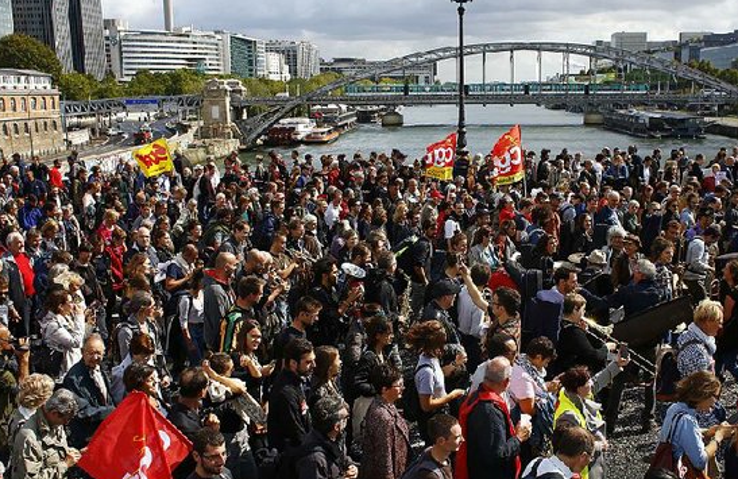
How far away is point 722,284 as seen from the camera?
6.65 m

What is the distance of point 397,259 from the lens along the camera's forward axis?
29.7 feet

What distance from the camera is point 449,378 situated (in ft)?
18.6

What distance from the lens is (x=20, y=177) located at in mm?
17123

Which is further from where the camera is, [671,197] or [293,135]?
[293,135]

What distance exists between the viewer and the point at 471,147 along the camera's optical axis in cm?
6604

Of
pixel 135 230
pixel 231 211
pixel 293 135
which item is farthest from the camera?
pixel 293 135

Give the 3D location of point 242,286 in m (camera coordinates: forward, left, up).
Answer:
(6.24, 0.93, -0.35)

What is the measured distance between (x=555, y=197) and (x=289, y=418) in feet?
23.8

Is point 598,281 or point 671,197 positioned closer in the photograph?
point 598,281

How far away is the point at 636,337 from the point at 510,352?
1827 mm

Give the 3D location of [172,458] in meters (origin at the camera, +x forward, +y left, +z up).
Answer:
(4.20, 0.97, -1.09)

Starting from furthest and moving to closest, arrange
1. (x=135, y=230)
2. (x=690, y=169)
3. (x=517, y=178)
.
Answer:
(x=690, y=169) → (x=517, y=178) → (x=135, y=230)

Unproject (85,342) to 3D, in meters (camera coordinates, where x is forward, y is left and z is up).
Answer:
(5.40, 1.78, -0.65)

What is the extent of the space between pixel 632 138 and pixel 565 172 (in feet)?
200

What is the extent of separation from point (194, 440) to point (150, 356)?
5.61ft

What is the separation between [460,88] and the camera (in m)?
17.6

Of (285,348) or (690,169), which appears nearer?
(285,348)

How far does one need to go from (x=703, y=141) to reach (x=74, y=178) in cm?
6304

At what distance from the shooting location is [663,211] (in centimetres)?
998

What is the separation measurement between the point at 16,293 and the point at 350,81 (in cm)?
7367

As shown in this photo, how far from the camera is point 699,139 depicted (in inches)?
2724

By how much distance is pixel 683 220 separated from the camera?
9.69m
